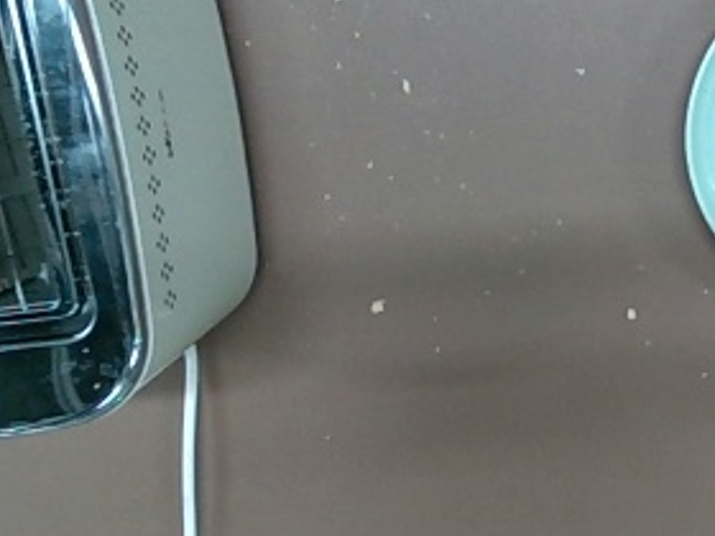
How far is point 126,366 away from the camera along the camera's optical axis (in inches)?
17.54

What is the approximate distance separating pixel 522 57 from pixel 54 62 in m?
0.255

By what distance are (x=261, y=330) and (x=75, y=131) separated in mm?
228

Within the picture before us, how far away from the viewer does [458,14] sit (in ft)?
1.809

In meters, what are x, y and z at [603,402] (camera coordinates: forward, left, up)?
(0.590, -0.149, -0.081)

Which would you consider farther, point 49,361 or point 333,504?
point 333,504

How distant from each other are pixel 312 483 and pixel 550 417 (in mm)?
155

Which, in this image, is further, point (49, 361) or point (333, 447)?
point (333, 447)

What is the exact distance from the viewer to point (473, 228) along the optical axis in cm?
57.9

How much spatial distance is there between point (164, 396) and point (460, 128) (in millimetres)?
249

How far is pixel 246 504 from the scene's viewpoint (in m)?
0.651

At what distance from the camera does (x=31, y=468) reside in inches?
26.50

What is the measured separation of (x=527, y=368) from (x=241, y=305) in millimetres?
177

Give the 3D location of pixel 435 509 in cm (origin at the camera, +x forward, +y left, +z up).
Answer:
(62.7, -5.0, -15.0)

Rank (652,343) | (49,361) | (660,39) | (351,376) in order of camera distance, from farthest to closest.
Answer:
(351,376) → (652,343) → (660,39) → (49,361)

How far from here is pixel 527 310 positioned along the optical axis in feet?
1.920

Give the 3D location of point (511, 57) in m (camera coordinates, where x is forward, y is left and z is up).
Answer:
(0.551, -0.088, 0.120)

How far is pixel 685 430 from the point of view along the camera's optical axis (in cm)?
58.4

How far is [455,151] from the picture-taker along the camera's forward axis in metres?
0.570

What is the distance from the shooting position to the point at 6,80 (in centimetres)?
45.8

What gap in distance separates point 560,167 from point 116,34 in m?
0.256

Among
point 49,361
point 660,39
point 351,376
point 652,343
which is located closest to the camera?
point 49,361

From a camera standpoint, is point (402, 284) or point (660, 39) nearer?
point (660, 39)
